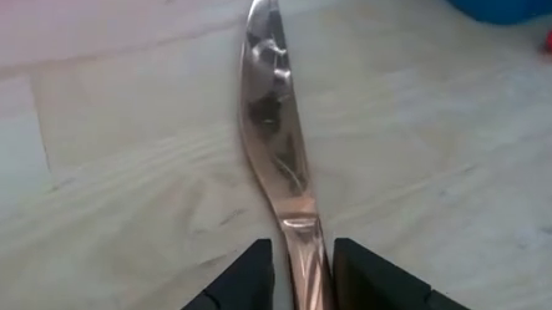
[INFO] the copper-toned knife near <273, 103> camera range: 4.8 inches
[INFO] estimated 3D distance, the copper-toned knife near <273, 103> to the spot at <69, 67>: 2.7 inches
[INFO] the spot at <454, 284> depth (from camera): 3.6 inches
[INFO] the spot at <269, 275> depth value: 3.4 inches
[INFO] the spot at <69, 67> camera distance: 5.1 inches
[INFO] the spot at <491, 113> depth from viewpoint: 4.8 inches
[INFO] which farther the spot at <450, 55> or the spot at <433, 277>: the spot at <450, 55>
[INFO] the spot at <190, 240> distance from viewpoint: 3.8 inches
